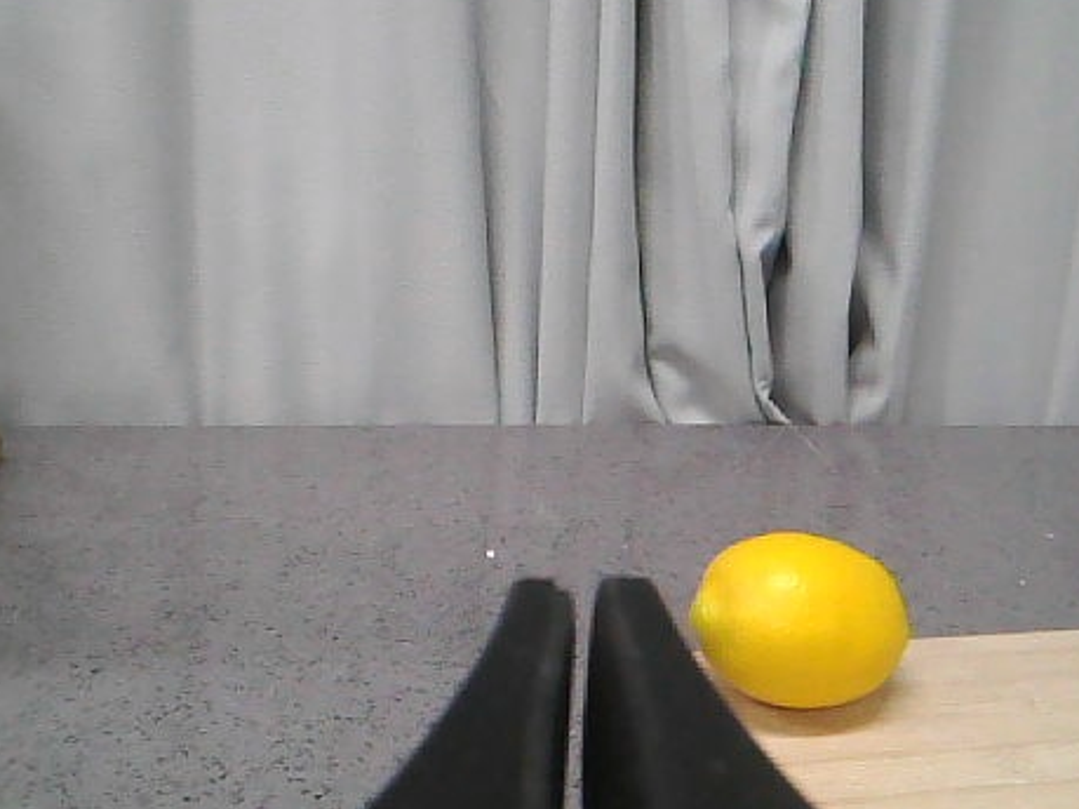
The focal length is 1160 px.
Question: Depth of the lemon from the viewer? Round it. Use a full sentence.
Answer: The estimated depth of the lemon from the camera is 41 centimeters.

Question: Does the lemon measure wider than 4.1 centimeters across? Return a boolean.
Answer: True

